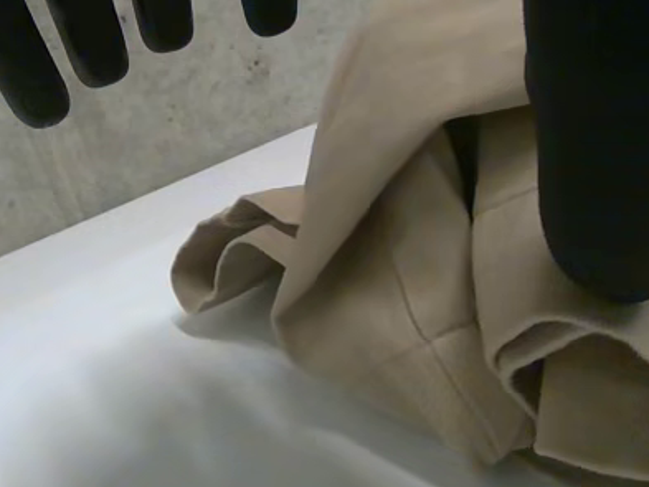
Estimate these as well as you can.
For this image, determine the depth of the point at (182, 101). (Unit: mm) Its depth is about 588 mm.
distance camera the point at (47, 398)
(Unit: mm) 288 mm, roughly.
How far is the point at (68, 322) from me, looking through this camera? (Unit: mm) It's about 356 mm away.
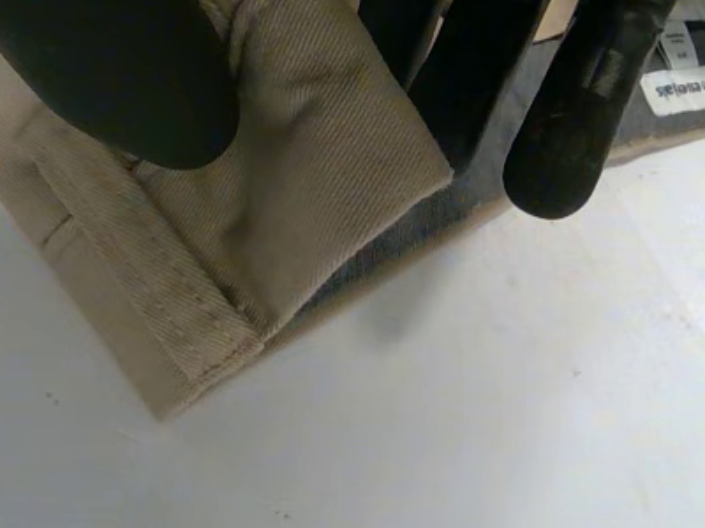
For this image, determine the depth of the point at (605, 122). (Unit: mm) Its depth is about 118 mm.
distance camera the point at (519, 409)
(Unit: mm) 169 mm, roughly.
How far is the point at (281, 384) from me, looking through this camera? (Unit: mm) It's about 144 mm away.
